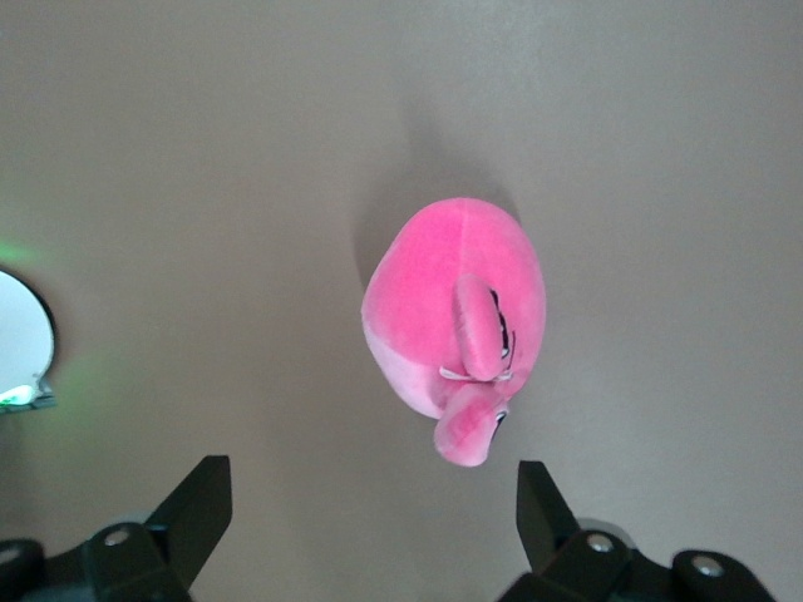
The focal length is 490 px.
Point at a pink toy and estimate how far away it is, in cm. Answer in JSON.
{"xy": [456, 301], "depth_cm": 29.1}
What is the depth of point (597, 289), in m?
0.44
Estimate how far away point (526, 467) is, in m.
0.14
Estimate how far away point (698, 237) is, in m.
0.41
